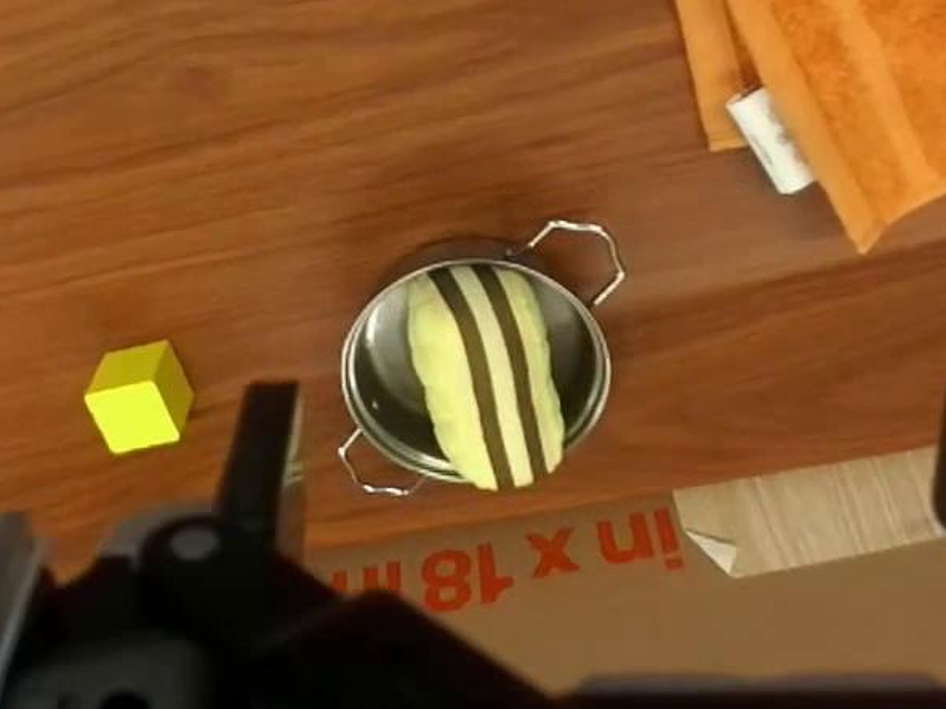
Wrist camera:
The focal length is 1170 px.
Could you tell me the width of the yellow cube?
0.041 meters
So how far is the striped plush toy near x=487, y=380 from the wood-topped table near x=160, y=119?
0.151 meters
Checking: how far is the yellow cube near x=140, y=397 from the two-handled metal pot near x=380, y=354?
0.094 meters
